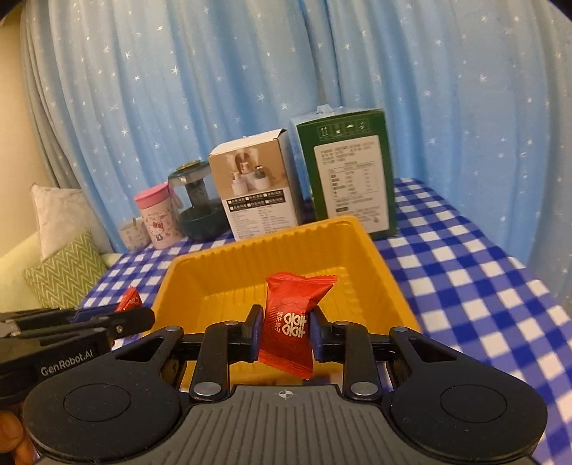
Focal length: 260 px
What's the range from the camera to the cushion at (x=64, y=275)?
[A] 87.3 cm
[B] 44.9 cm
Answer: [A]
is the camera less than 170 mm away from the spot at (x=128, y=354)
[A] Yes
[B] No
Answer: [A]
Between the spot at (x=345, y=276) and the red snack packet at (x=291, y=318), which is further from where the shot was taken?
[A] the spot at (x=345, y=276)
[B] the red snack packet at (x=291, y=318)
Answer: [A]
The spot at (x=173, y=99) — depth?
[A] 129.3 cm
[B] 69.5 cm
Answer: [B]
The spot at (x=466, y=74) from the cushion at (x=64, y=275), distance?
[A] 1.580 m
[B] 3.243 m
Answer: [A]
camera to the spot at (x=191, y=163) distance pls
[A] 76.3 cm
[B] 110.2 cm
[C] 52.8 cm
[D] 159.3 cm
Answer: [C]
